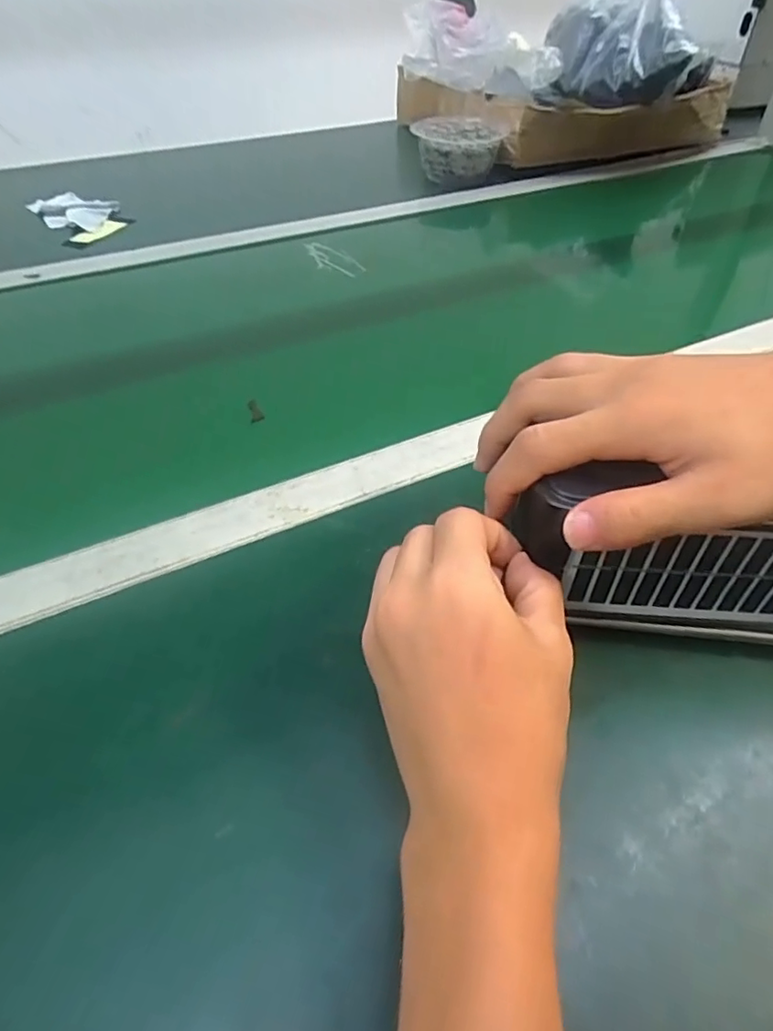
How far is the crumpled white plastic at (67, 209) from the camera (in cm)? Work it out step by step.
Endpoints: (27, 205), (118, 212)
Actual size: about 11.5 cm
Apparent size = sqrt((118 - 27)^2 + (212 - 205)^2) = 91 px
Focal length: about 580 px
Depth = focal length * actual size / apparent size = 580 * 11.5 / 91 = 73.3 cm
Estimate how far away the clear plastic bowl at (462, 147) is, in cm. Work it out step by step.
Endpoints: (410, 133), (504, 133)
Actual size: about 14.3 cm
Apparent size = 504 - 410 = 94 px
Depth = focal length * actual size / apparent size = 580 * 14.3 / 94 = 88.2 cm
